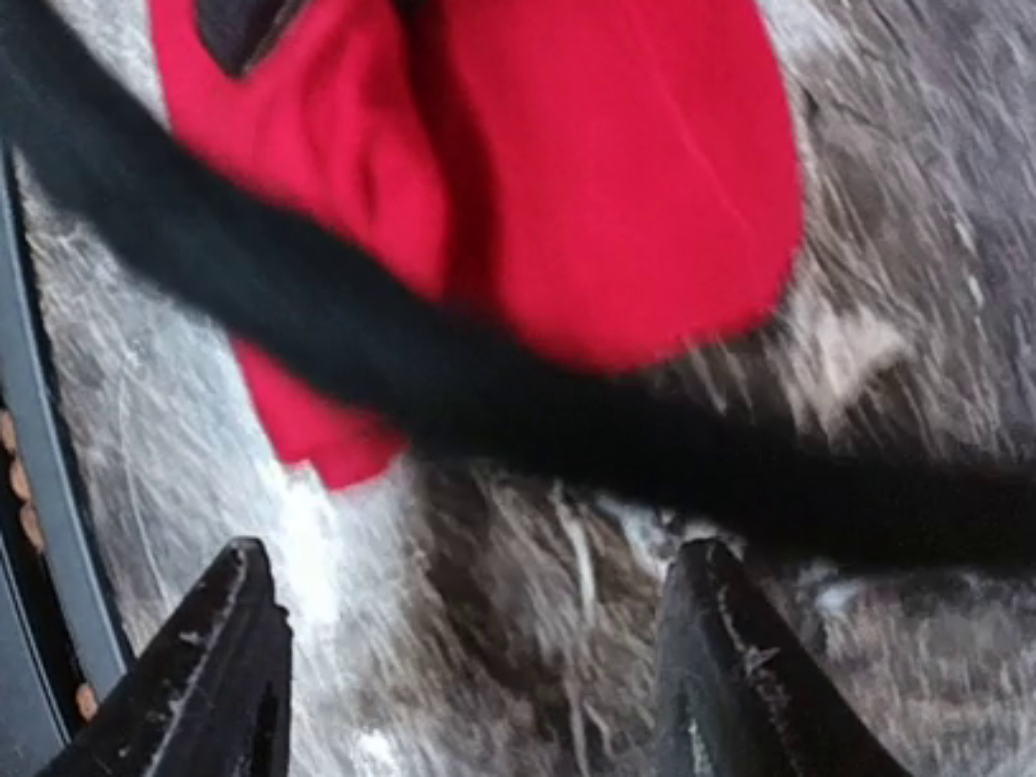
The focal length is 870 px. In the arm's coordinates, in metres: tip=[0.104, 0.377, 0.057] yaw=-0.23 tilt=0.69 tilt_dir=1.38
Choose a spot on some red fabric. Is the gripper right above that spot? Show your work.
Red fabric: at (562, 156)
Spot straight below the gripper: (489, 510)
Gap right in the image ≈ 0.010 m
Gap up in the image ≈ 0.052 m
Image right, in the arm's axes = (cos(yaw), sin(yaw)) = (cos(-0.23), sin(-0.23)) = (0.974, -0.228)
Image up, in the arm's axes = (-sin(yaw), cos(yaw)) = (0.228, 0.974)
Move = gap right * image right + gap up * image up = 0.010 * (0.974, -0.228) + 0.052 * (0.228, 0.974) = (0.022, 0.048) m
Goal = tip + move = (0.104, 0.377) + (0.022, 0.048) = (0.126, 0.425) m
Length of the move = sqrt(0.022^2 + 0.048^2) = 0.053 m
Lined up (within 0.02 m)? 0.053 >= 0.02, so no
